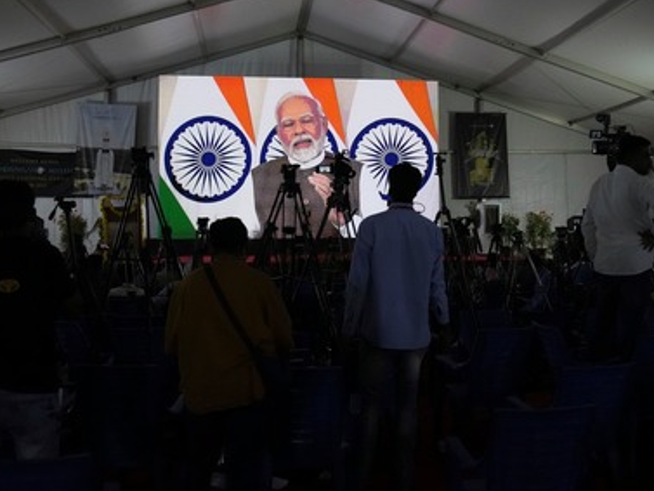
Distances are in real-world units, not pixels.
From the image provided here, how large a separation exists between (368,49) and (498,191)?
3.82 metres

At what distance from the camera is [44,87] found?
12.8 m

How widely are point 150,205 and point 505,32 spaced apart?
6783mm

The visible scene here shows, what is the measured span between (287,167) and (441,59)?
8077 mm

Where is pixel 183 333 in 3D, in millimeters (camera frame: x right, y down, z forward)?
(-484, 298, 2544)

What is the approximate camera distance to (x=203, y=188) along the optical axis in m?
12.3

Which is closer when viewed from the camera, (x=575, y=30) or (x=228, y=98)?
(x=575, y=30)

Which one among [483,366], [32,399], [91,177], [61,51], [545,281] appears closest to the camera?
[32,399]

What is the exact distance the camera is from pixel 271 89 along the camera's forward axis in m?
12.4

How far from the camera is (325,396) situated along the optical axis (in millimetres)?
2887

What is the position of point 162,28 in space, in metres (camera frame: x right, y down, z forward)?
(-2.58, -3.42, 11.56)

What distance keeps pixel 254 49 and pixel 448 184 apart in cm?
463

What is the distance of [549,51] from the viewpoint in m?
11.0

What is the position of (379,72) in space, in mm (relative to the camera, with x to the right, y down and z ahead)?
(1051, -3511, 14474)

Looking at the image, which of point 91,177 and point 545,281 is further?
point 91,177

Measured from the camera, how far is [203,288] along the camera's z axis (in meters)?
2.52

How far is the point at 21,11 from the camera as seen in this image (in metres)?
9.02

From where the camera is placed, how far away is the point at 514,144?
48.0 ft

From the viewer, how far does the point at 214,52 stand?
13.9 meters

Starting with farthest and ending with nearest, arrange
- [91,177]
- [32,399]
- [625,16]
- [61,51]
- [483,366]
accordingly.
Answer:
[91,177], [61,51], [625,16], [483,366], [32,399]

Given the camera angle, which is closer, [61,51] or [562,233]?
[562,233]

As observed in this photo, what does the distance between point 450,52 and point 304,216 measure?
779 centimetres

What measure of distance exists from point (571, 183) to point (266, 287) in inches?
526
